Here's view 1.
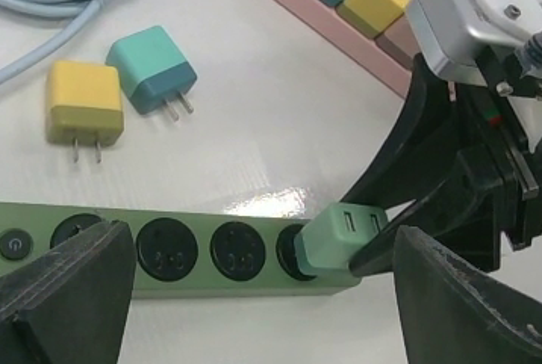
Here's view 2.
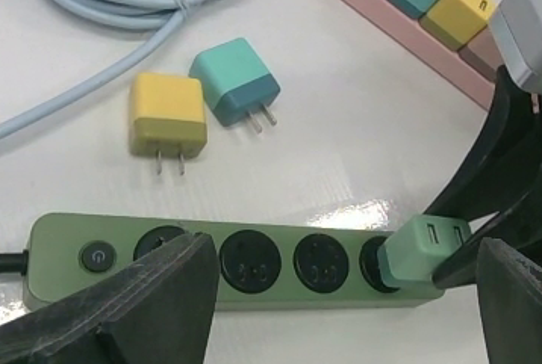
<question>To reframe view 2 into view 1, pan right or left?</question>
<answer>Right.</answer>
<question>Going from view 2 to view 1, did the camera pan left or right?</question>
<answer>Right.</answer>
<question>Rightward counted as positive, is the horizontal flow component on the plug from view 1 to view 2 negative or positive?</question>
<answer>Positive.</answer>
